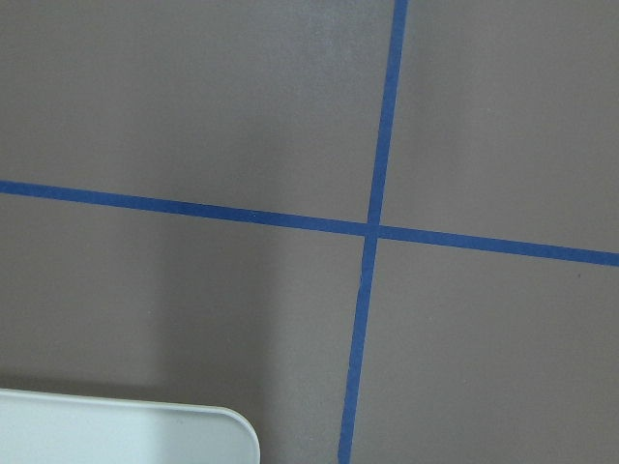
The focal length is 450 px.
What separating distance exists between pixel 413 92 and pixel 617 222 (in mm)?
189

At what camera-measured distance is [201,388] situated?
353 mm

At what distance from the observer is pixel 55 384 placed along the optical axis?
35.4cm

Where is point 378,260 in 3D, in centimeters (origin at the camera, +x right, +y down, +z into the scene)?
(5.4, 2.4, 34.9)

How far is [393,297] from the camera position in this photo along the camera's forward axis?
350 mm

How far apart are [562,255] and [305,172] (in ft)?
0.692

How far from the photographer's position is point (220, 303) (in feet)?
1.154

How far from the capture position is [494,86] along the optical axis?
0.345m

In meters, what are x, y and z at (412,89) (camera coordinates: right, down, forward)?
(0.080, -0.109, 0.346)

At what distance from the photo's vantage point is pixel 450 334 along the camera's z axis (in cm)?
35.0

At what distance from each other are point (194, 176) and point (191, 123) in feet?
0.137

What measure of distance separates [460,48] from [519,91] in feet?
0.185

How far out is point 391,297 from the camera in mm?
350

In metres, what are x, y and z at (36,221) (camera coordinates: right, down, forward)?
(-0.216, -0.007, 0.352)

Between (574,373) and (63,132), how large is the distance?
0.444 metres

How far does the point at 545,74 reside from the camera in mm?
345

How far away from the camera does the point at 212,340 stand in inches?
13.87

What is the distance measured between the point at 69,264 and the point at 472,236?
1.043ft
